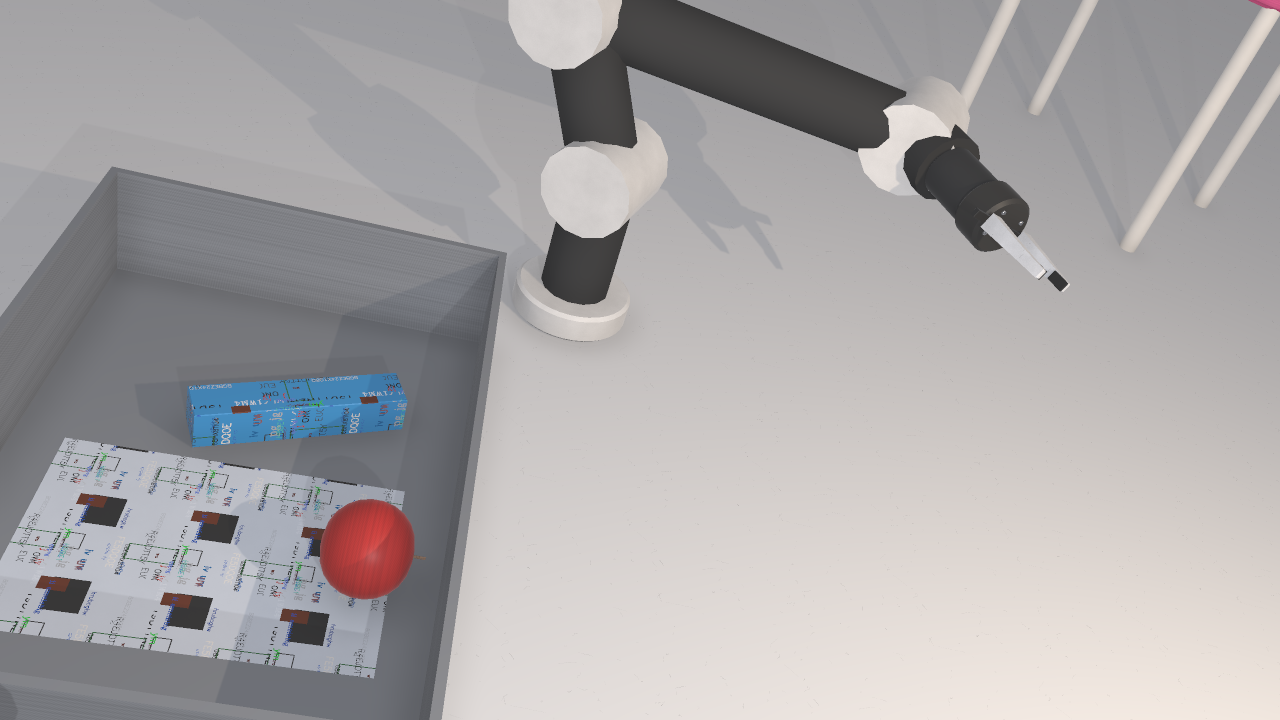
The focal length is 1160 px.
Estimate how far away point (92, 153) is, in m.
1.375
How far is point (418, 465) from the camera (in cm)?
110.5
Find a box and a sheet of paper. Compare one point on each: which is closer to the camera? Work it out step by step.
Box: at (294, 408), depth ≈ 106.6 cm
Sheet of paper: at (187, 561), depth ≈ 94.7 cm
Depths: 94.7 < 106.6
Closer to the camera: sheet of paper
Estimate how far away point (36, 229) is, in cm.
123.6
